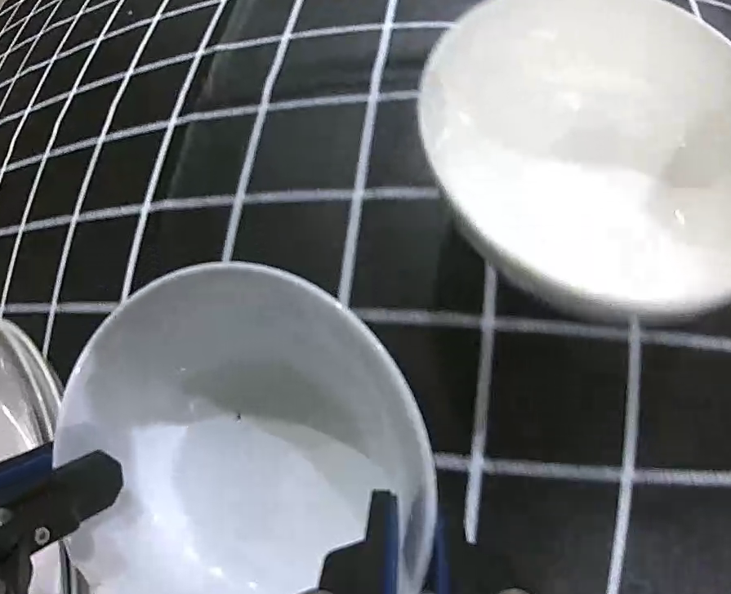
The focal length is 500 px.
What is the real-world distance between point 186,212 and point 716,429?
215 millimetres

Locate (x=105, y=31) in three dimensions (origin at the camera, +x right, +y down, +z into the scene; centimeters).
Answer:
(-17.3, -18.2, 26.5)

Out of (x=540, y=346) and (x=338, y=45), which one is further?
(x=338, y=45)

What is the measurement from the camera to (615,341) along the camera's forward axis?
146 millimetres

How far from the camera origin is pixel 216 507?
150 mm

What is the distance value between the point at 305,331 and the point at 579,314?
3.41 inches

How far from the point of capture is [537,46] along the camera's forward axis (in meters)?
0.141

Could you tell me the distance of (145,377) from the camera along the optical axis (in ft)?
0.485

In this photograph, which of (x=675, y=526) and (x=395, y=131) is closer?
(x=675, y=526)

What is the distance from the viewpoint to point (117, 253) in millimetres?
201

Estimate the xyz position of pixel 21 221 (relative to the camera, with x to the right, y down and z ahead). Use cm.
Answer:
(-19.2, -5.0, 22.9)

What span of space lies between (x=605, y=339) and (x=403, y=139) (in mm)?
104

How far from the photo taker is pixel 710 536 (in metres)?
0.120

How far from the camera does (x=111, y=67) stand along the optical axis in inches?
9.75

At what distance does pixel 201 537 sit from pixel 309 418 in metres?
0.056

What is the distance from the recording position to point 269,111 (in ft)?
0.668

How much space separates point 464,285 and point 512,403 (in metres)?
0.042

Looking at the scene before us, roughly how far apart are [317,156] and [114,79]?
154 millimetres

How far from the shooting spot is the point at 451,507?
0.143m

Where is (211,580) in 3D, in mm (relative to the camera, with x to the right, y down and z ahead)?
(-53, 90, 139)

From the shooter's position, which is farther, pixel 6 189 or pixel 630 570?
pixel 6 189
